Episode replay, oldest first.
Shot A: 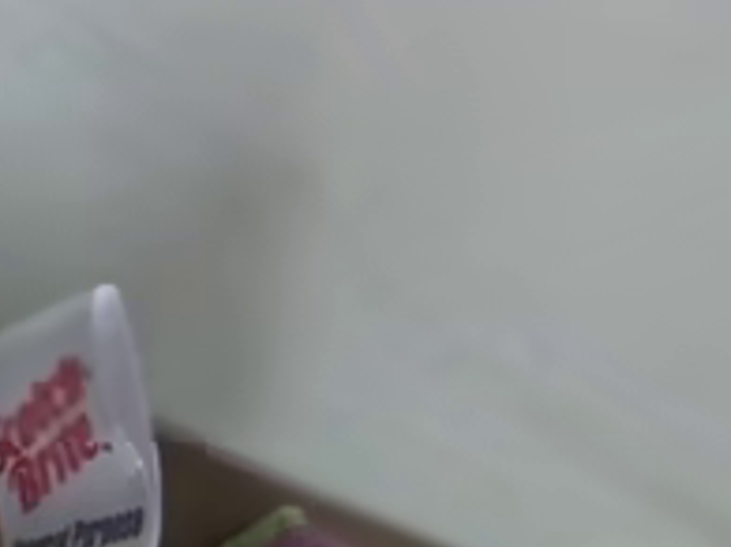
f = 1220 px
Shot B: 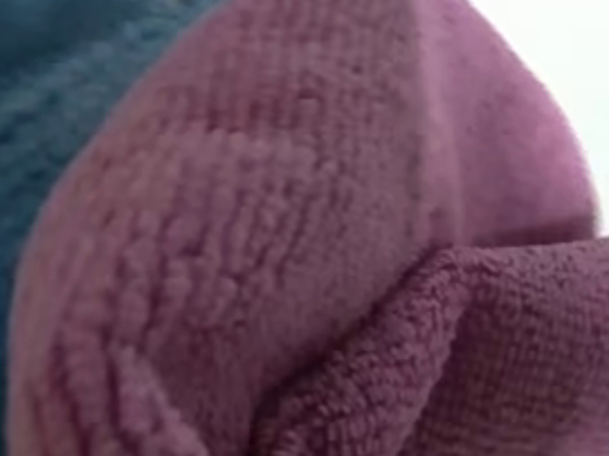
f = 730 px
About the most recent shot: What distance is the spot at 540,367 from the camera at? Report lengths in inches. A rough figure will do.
4 in
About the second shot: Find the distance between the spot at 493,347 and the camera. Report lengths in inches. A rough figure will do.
4 in
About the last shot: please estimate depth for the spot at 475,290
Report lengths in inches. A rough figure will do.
4 in
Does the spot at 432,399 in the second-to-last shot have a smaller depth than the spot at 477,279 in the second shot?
no
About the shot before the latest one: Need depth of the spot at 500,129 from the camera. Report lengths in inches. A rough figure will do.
21 in
